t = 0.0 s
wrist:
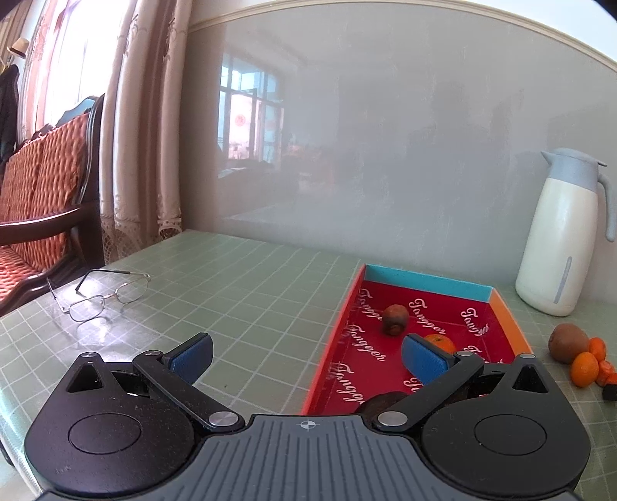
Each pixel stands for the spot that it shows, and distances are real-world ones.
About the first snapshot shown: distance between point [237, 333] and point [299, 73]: 495 mm
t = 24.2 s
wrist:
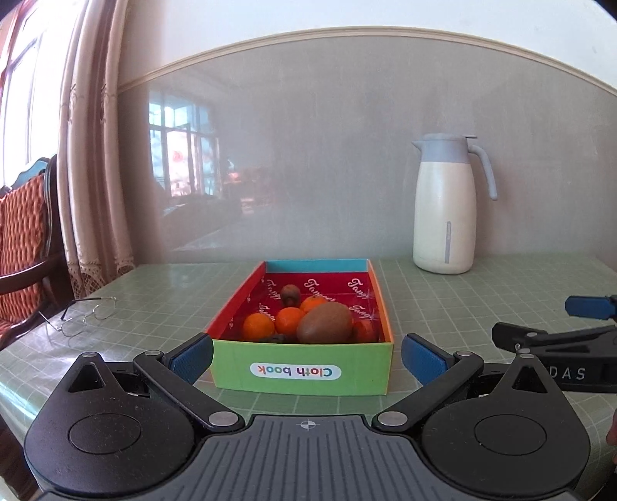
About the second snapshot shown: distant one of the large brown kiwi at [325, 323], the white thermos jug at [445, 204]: the white thermos jug
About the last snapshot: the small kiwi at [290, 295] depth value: 405 mm
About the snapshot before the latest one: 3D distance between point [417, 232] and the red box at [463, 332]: 251 mm
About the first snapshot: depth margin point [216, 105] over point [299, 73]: 77 mm
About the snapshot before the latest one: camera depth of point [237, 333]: 283 mm
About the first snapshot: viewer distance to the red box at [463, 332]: 302 mm
